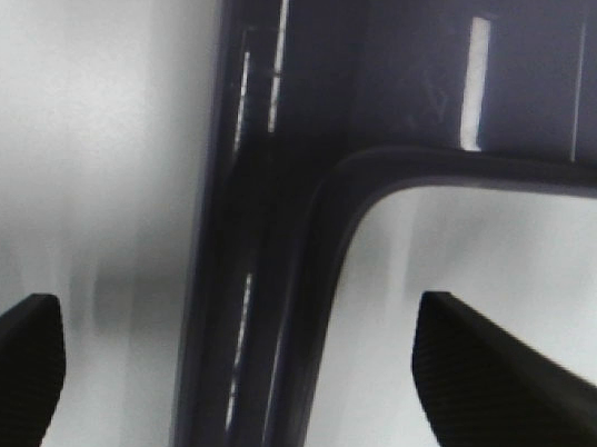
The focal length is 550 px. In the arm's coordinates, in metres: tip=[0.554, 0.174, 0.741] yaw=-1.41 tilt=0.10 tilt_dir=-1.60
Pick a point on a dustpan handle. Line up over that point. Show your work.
Dustpan handle: at (254, 279)
Where the gripper would land: (225, 257)
Gap right in the picture ≈ 0.008 m
Gap up in the picture ≈ -0.007 m
Picture right, in the arm's axes = (cos(yaw), sin(yaw)) = (cos(-1.41), sin(-1.41)) = (0.160, -0.987)
Picture up, in the arm's axes = (-sin(yaw), cos(yaw)) = (0.987, 0.160)
Move = gap right × picture right + gap up × picture up = 0.008 × (0.160, -0.987) + (-0.007) × (0.987, 0.160) = (-0.006, -0.009) m
Goal = tip + move = (0.554, 0.174) + (-0.006, -0.009) = (0.548, 0.165) m
Length of the move = √((-0.006)² + (-0.009)²) = 0.011 m
Already lined up (within 0.02 m)? 0.011 < 0.02, so yes
